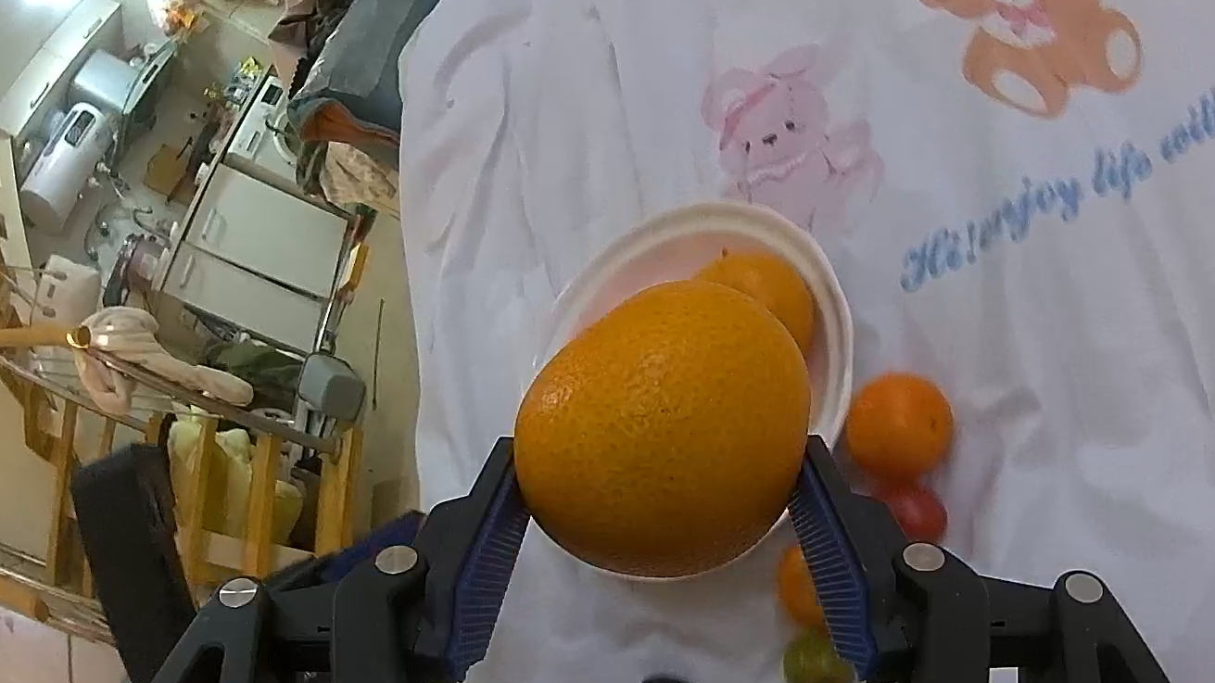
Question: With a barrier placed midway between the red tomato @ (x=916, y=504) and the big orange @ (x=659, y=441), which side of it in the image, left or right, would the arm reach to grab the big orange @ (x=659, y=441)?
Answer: left

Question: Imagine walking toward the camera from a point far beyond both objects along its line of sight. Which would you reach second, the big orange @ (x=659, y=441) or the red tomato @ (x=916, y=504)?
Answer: the big orange

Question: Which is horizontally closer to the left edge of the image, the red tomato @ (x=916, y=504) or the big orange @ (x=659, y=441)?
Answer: the big orange

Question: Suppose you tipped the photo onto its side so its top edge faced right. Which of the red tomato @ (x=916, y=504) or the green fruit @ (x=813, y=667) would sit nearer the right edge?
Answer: the red tomato

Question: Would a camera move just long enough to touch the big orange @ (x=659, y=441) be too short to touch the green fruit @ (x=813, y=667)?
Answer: yes

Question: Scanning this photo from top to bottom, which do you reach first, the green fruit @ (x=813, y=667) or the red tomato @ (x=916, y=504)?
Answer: the red tomato

